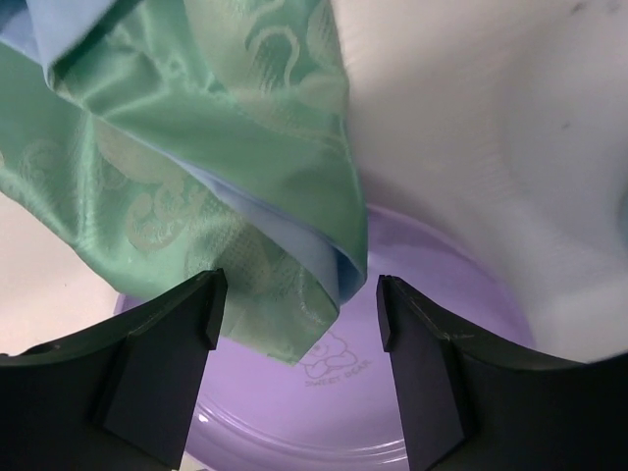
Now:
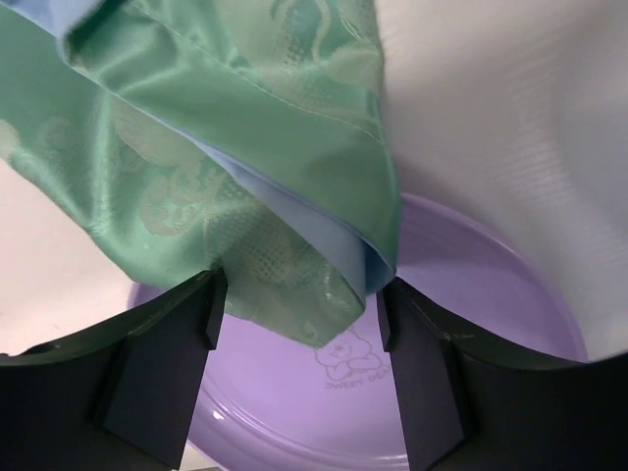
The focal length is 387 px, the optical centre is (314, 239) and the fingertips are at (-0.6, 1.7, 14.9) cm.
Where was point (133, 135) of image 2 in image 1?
[116, 155]
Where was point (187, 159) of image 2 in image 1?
[170, 177]
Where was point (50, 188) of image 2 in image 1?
[35, 207]
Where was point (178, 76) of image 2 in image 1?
[159, 100]
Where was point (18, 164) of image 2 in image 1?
[3, 184]
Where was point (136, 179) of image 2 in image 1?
[121, 196]
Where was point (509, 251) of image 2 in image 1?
[464, 255]
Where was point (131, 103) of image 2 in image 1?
[115, 126]
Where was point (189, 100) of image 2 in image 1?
[171, 122]
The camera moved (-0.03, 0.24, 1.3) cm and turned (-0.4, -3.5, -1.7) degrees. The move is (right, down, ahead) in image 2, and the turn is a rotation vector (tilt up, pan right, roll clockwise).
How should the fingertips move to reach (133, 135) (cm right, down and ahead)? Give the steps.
Match in image 1: (116, 155)
Lens distortion: small
Corrected for the turn = (116, 155) rotated by (0.4, 3.5, 1.7) degrees = (147, 149)
Parallax in x = 147 − 133 = 14 px
Pixels from centre = 147 − 314 = -167 px
Depth = (focal length × move right − pixels from centre × move ahead) / parallax = (387 × (-0.03) − (-167) × 1.3) / 14 = (-11.61 − (-217.1)) / 14 = 205.49 / 14 = 14.7 cm
Right of the camera = (x − centre x) × depth / focal length = (133 − 314) × 14.7 / 387 = -6.9 cm
Down from the camera = (y − centre y) × depth / focal length = (135 − 239) × 14.7 / 387 = -4.0 cm
From the fingertips = (right, down, depth) − fingertips = (-6.9, -4.0, 14.7) − (-0.6, 1.7, 14.9) = (-6.3, -5.7, -0.2) cm
Is that point where the fingertips would close? no
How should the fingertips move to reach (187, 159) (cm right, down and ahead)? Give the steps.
Match in image 1: (170, 177)
Lens distortion: small
Corrected for the turn = (170, 177) rotated by (0.4, 3.5, 1.7) degrees = (198, 172)
Parallax in y = 172 − 159 = 13 px
Pixels from centre = 172 − 239 = -67 px
Depth = (focal length × move down − pixels from centre × move ahead) / parallax = (387 × 0.24 − (-67) × 1.3) / 13 = (92.88 − (-87.1)) / 13 = 179.98 / 13 = 13.8 cm
Right of the camera = (x − centre x) × depth / focal length = (187 − 314) × 13.8 / 387 = -4.5 cm
Down from the camera = (y − centre y) × depth / focal length = (159 − 239) × 13.8 / 387 = -2.9 cm
From the fingertips = (right, down, depth) − fingertips = (-4.5, -2.9, 13.8) − (-0.6, 1.7, 14.9) = (-3.9, -4.6, -1.1) cm
Is that point where the fingertips would close? no
